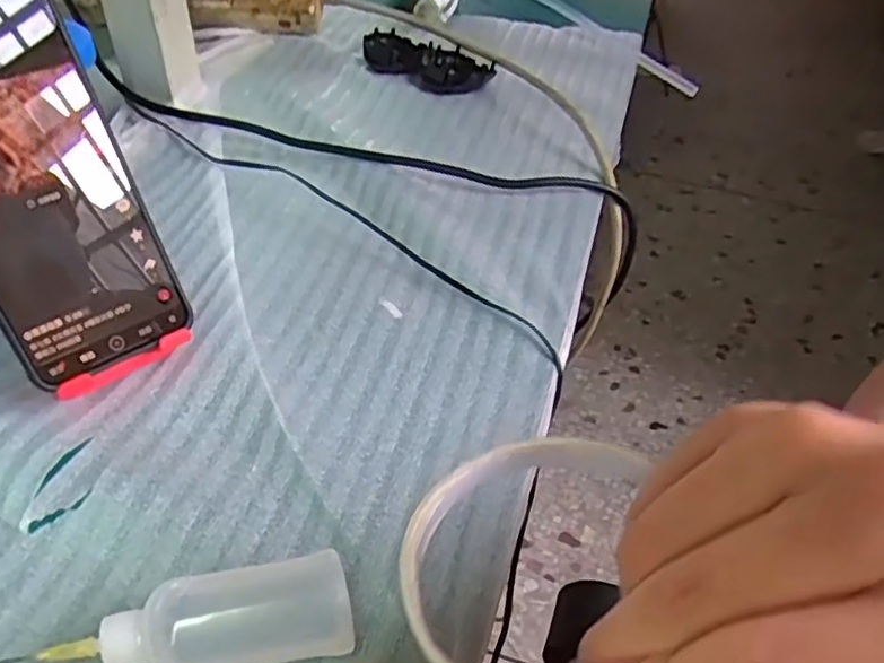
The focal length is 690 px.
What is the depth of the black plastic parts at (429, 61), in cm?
56.3
